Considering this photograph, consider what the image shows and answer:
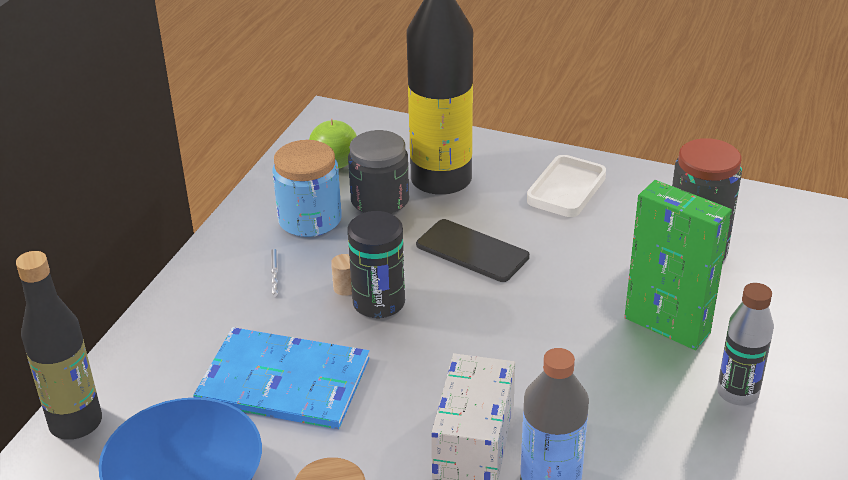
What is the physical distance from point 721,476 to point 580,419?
0.202 metres

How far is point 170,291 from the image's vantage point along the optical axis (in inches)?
60.78

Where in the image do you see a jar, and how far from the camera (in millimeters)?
(307, 188), 1574 millimeters

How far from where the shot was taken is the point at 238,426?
131.5 cm

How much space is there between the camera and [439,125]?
1631 millimetres

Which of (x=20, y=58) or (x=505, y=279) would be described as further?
(x=20, y=58)

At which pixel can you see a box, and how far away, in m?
(473, 419), 1.261 m

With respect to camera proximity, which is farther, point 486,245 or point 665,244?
point 486,245

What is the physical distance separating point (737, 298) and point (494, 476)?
43.8 cm

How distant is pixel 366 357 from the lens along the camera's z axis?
4.672ft

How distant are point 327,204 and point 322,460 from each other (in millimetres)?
544

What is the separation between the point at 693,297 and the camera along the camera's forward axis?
1.399 m

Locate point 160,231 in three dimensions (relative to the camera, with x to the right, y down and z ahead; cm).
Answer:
(-46.0, -1.5, 211.6)

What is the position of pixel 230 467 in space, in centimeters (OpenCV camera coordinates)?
(-20.7, 24.4, 130.0)

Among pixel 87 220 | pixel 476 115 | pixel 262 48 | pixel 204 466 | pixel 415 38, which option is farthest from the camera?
pixel 262 48

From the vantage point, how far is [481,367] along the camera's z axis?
1.322m

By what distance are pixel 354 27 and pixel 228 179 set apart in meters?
0.796

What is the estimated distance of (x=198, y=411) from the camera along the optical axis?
1332 mm

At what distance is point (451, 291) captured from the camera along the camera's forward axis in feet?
5.034
